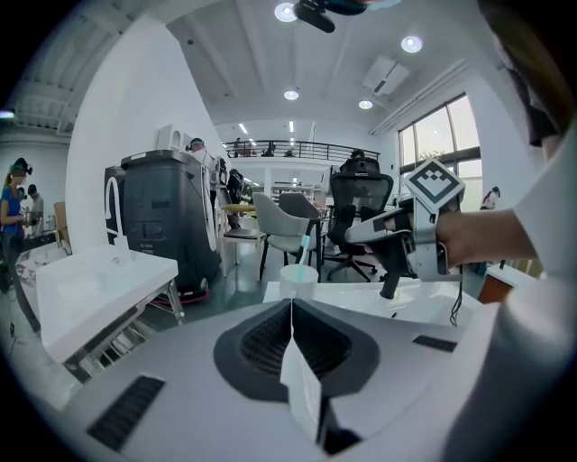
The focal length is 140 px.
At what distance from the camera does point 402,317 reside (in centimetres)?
25.4

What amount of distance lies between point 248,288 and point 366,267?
55.23 inches

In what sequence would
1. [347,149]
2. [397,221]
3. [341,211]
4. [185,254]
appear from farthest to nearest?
[347,149] → [341,211] → [185,254] → [397,221]

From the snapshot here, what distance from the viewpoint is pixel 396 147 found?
13.809 ft

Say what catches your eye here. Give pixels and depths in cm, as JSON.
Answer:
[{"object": "cup", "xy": [297, 275], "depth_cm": 27.0}]

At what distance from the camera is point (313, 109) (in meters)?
4.638

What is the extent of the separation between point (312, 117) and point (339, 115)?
3.920 ft

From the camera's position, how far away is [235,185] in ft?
9.277

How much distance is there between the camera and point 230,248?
1.682 meters

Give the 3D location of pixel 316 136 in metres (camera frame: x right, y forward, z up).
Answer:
(1.249, 5.329, 4.311)

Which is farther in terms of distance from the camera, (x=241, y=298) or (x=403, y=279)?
(x=241, y=298)

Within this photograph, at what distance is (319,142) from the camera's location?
5446 mm

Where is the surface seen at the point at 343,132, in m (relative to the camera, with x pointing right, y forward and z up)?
(2.410, 5.050, 4.488)

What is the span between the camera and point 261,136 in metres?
5.632

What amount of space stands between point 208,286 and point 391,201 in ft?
20.281

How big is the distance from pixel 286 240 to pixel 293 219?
0.557ft

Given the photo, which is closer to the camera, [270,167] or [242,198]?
[242,198]

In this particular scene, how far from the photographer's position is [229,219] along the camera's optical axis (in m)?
3.119
